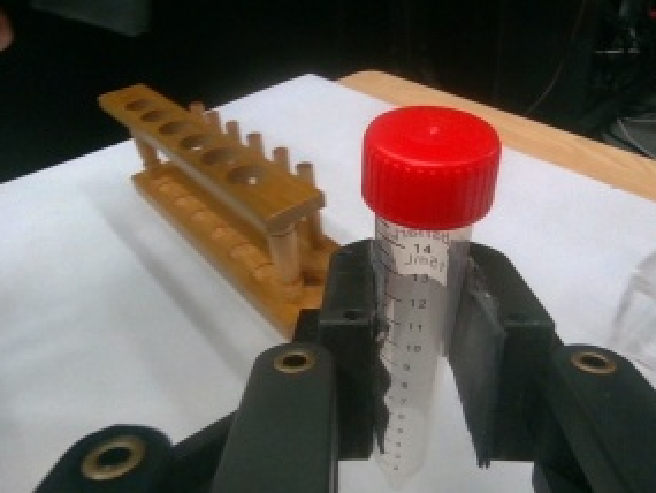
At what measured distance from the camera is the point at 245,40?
1202mm

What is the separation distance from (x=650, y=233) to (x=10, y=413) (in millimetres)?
399

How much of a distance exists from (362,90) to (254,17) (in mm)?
713

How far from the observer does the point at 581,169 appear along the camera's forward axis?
16.98 inches

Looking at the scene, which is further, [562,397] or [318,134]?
[318,134]

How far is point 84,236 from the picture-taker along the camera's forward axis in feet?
1.31

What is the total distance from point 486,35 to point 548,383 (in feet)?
5.12

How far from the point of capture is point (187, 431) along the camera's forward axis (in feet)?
0.82

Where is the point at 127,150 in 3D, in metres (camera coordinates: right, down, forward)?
(-0.198, -0.095, 0.514)

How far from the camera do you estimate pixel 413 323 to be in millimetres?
81

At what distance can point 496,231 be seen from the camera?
344 millimetres

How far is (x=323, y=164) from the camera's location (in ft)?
1.47

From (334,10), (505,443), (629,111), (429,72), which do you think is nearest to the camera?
(505,443)

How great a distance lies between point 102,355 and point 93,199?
0.638ft

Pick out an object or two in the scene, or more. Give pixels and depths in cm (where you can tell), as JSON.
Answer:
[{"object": "red cap", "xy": [429, 164], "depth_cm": 5.5}, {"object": "clear tube", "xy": [420, 328]}]

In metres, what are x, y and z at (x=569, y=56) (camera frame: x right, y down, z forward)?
(0.678, -0.533, 1.360)

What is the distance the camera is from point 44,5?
18.6 cm

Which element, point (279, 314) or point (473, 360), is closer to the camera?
point (473, 360)
